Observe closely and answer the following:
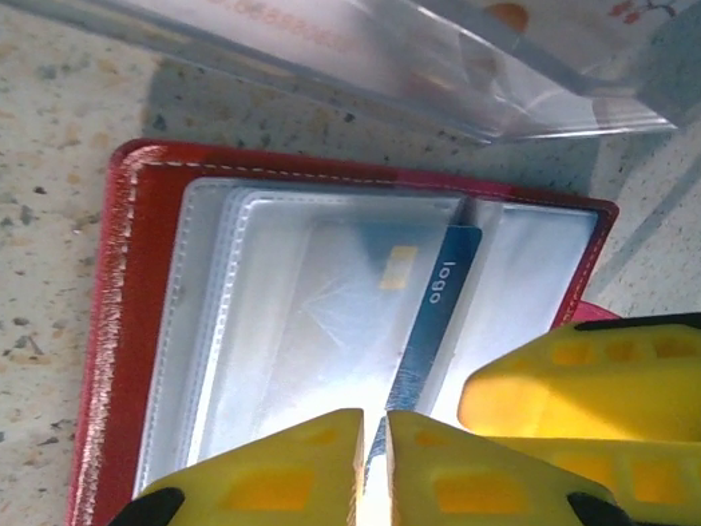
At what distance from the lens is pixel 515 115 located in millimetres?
131

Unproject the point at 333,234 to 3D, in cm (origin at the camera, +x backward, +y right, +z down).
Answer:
(-10.2, -0.3, -0.6)

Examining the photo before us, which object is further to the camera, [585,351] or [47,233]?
[585,351]

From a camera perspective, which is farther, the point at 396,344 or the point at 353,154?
the point at 396,344

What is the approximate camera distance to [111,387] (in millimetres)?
94

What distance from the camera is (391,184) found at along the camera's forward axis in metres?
0.111

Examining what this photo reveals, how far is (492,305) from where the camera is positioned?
0.490 ft

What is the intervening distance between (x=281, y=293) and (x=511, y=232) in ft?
0.230

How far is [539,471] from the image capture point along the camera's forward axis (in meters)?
0.067

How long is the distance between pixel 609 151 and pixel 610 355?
7.5cm

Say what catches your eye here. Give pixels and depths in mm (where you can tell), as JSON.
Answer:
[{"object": "dark red card holder", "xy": [129, 327], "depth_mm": 90}, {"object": "dark blue credit card", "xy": [442, 293], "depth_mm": 132}, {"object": "clear acrylic tray", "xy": [569, 113]}]

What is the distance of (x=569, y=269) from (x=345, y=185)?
0.322ft

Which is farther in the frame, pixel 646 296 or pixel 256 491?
pixel 646 296

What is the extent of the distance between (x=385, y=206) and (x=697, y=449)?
0.073 meters

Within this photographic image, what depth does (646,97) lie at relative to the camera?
16.5cm

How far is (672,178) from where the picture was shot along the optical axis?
0.672ft

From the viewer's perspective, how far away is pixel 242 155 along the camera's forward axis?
0.089 meters

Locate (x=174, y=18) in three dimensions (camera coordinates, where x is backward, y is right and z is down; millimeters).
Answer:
(-77, -26, -37)
